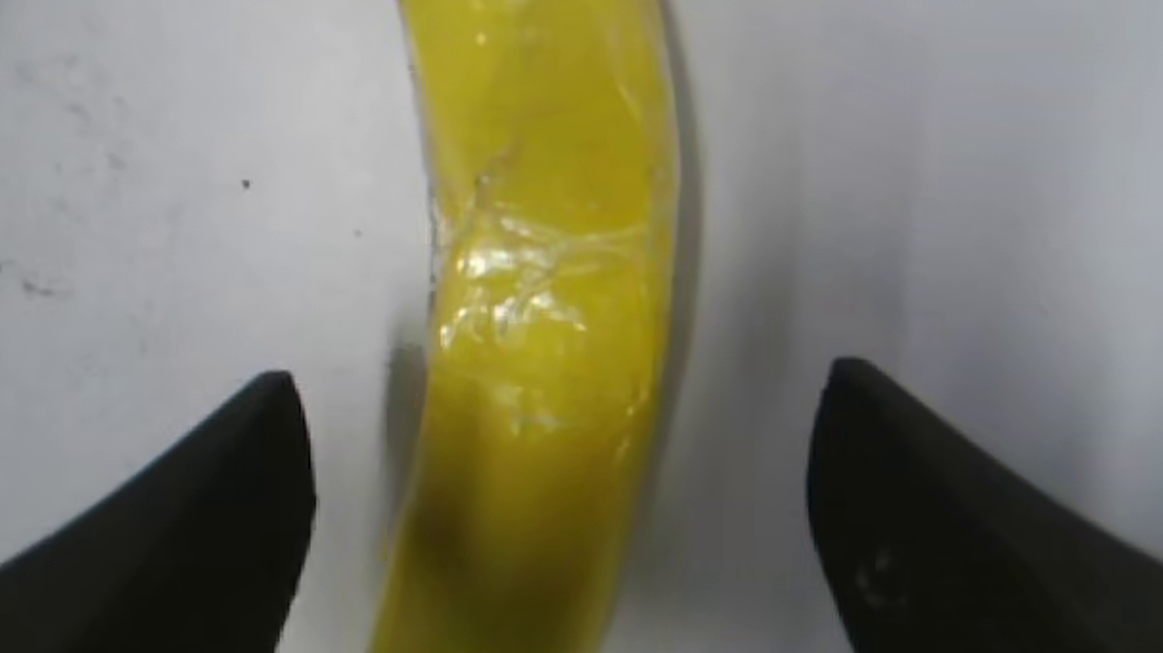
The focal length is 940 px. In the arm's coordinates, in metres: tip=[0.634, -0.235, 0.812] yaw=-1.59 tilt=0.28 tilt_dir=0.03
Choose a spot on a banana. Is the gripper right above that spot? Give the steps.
Banana: pixel (543, 303)
Spot straight below the gripper: (566, 447)
Error right in the picture: about -0.002 m
Error up in the picture: about 0.020 m
Picture right, in the arm's axes = (cos(yaw), sin(yaw)) = (cos(-1.59), sin(-1.59)) = (-0.019, -1.000)
Picture up, in the arm's axes = (-sin(yaw), cos(yaw)) = (1.000, -0.019)
Move = error right * picture right + error up * picture up = -0.002 * (-0.019, -1.000) + 0.020 * (1.000, -0.019) = (0.020, 0.002) m
Target = tip + move = (0.634, -0.235) + (0.020, 0.002) = (0.654, -0.233) m
Length of the move = sqrt(0.020^2 + 0.002^2) = 0.02010 m
Lined up (within 0.02 m)? 0.02010 >= 0.02, so no
